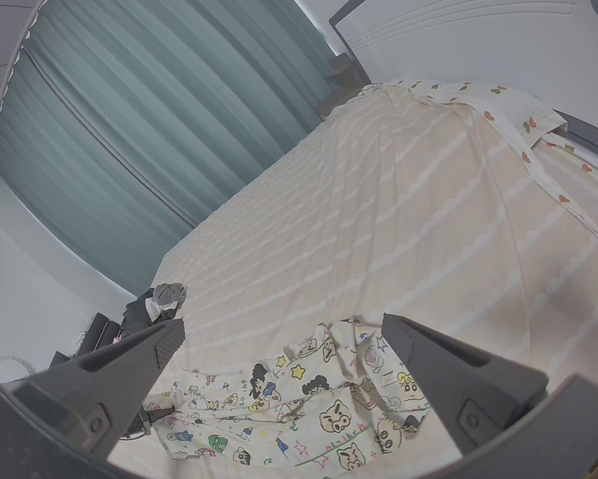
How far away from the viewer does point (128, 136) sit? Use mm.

About 1171 millimetres.

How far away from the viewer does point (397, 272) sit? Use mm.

About 350 millimetres.

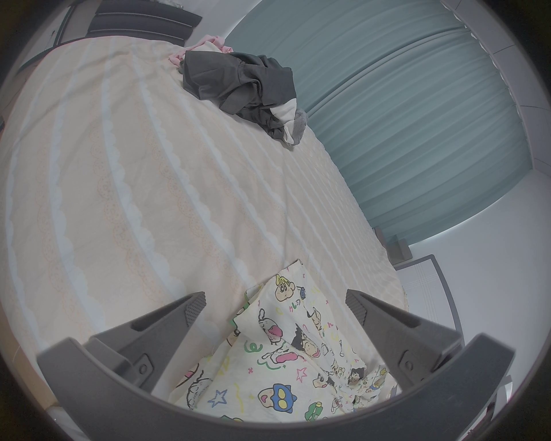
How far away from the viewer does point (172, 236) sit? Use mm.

About 139 millimetres.

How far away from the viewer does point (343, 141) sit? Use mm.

About 1202 millimetres.

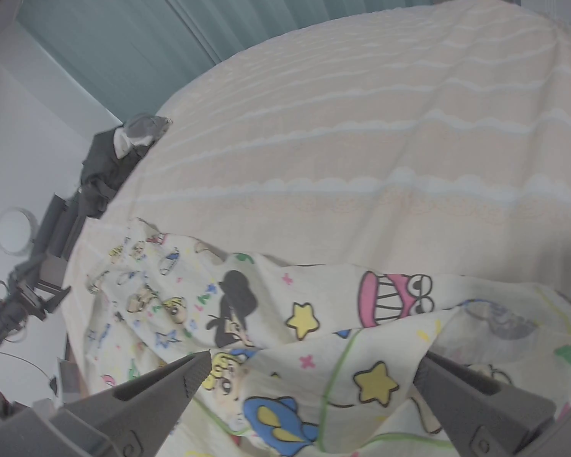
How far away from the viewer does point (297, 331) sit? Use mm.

About 108 millimetres.

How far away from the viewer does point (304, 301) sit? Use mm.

About 114 millimetres.

